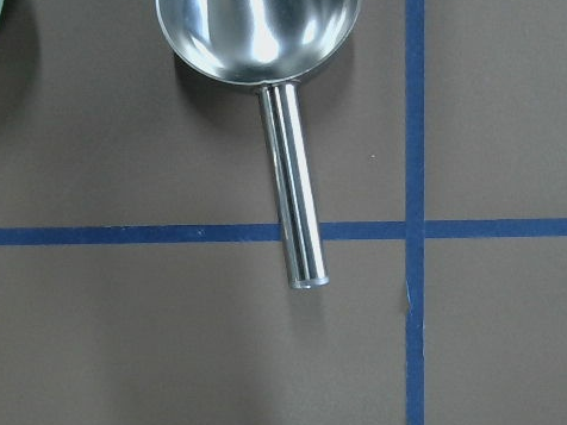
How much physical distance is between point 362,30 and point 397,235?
112 mm

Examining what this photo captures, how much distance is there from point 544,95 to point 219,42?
0.570 ft

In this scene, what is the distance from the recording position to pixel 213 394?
31.4 centimetres

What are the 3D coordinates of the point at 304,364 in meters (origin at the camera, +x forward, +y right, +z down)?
(0.311, 0.012, 0.085)

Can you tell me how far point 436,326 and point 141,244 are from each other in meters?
0.170

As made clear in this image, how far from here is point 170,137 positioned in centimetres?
30.1

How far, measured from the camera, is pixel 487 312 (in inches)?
12.02

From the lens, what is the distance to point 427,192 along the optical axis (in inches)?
11.82

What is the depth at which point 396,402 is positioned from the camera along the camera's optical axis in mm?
311

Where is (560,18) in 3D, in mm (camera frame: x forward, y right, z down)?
(291, 146, -103)

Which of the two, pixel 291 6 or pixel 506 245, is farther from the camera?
pixel 506 245

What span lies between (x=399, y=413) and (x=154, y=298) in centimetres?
15.2

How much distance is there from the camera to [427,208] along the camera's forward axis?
0.301 m

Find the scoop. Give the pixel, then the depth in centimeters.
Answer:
(261, 0), 26.5 centimeters

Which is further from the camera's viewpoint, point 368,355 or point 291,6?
point 368,355

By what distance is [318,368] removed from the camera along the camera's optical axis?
311 millimetres

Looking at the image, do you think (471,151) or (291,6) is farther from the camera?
(471,151)

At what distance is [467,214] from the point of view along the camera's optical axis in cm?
30.1
